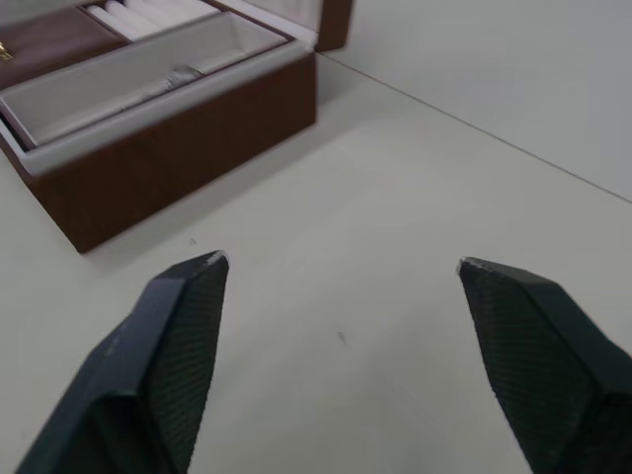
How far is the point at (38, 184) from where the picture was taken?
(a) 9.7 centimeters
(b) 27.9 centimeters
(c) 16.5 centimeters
c
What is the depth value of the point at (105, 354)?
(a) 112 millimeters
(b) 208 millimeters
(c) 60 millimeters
c
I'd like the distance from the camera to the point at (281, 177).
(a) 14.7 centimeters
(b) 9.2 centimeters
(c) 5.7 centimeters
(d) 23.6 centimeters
d
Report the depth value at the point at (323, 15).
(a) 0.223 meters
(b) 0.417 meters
a
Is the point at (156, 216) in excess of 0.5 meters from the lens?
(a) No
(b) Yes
a
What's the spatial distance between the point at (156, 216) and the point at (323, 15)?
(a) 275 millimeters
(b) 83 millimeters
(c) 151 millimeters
c
